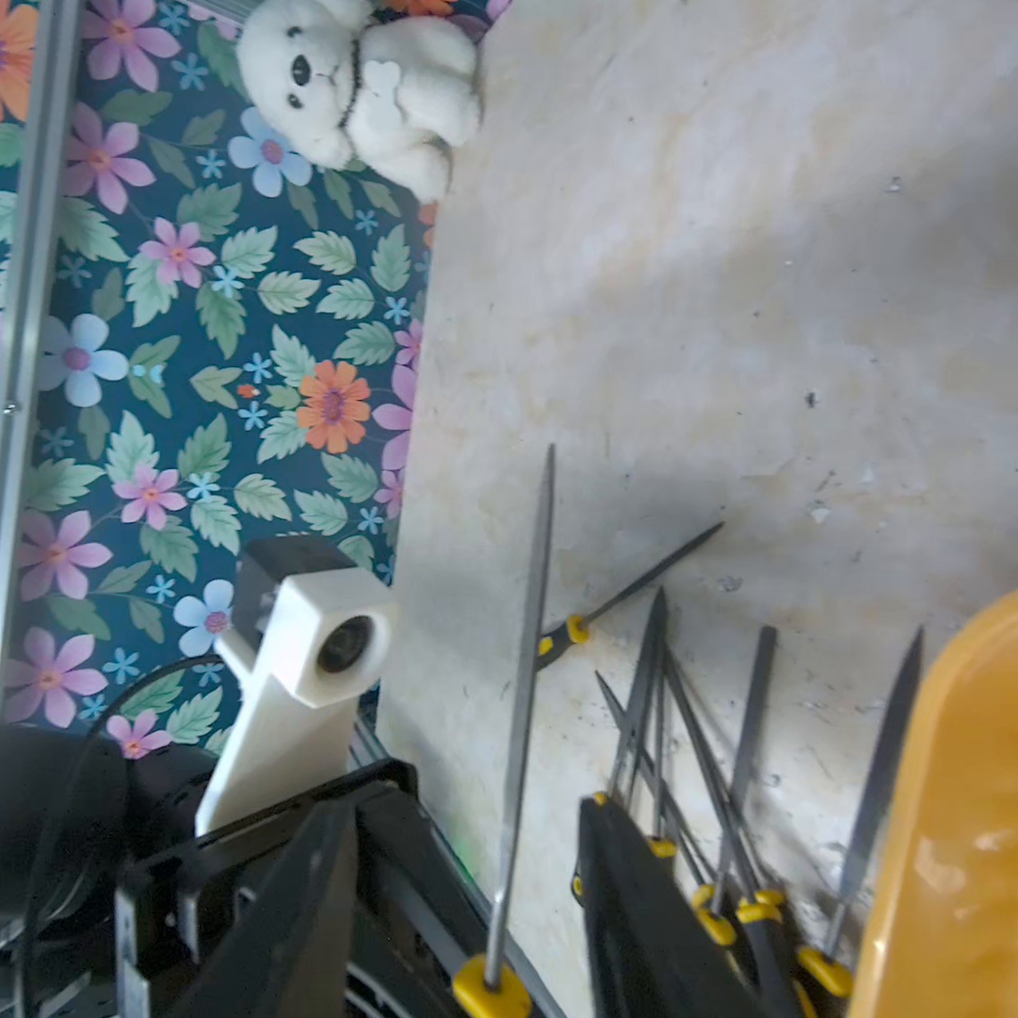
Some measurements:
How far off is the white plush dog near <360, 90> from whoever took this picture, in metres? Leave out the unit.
0.563

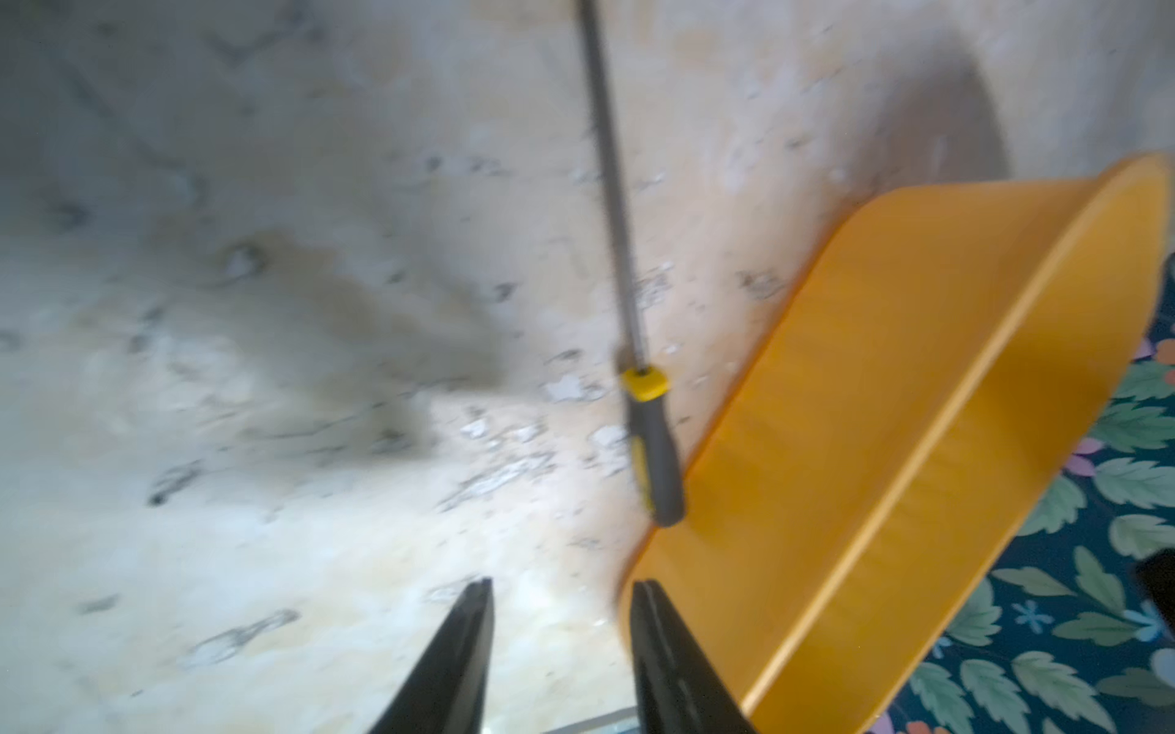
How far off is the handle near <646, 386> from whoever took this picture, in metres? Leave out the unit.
0.137

